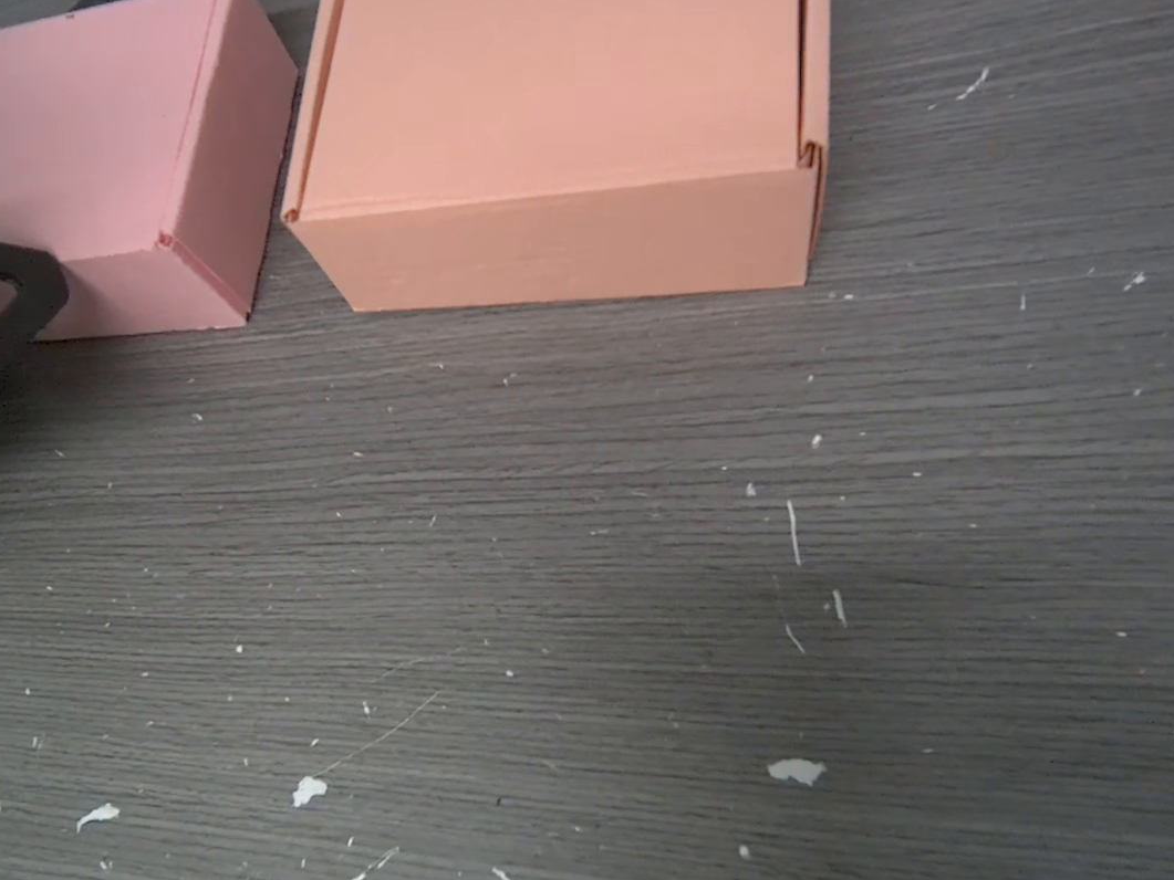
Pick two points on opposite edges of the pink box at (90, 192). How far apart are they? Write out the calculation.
Actual size ~ 11.4 cm
Edge pixels: (50, 18), (123, 333)
Size in the image = sqrt((123 - 50)**2 + (333 - 18)**2) = 323 px
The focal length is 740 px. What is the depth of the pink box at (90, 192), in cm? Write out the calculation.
Distance from the camera = focal length * actual size / size in the image = 740 * 11.4 / 323 = 26.1 cm
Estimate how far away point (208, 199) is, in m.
0.248
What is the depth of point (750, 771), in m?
0.185
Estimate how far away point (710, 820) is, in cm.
18.5
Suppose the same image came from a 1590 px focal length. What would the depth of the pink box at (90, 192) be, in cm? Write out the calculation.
Distance from the camera = focal length * actual size / size in the image = 1590 * 11.4 / 323 = 56.1 cm
